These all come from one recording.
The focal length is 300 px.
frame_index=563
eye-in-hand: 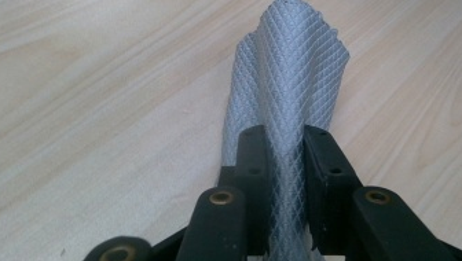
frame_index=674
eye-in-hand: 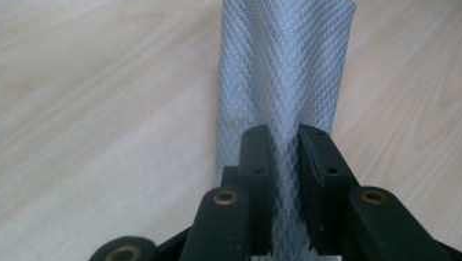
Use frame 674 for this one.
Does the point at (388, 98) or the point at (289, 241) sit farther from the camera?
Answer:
Farther: the point at (388, 98)
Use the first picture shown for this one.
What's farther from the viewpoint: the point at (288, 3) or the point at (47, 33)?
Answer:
My answer is the point at (47, 33).
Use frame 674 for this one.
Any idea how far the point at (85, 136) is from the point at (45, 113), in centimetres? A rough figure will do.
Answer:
approx 2cm
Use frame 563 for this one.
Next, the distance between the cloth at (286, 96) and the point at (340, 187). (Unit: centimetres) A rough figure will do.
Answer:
About 4cm.
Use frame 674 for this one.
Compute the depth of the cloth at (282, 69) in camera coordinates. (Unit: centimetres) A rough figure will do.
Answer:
Roughly 10cm.
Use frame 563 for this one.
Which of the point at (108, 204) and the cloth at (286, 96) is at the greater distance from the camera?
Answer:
The point at (108, 204) is deeper.
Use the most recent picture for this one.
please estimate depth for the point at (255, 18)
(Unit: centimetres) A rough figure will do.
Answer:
Approximately 12cm.
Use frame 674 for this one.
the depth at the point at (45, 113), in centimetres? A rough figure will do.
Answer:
The point at (45, 113) sits about 16cm away.
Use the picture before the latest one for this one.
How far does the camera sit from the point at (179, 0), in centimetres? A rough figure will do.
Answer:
Depth: 19cm.
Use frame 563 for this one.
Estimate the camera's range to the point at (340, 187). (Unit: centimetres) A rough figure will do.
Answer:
The camera is 7cm from the point at (340, 187).
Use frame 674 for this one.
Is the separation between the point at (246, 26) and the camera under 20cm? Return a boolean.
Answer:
True
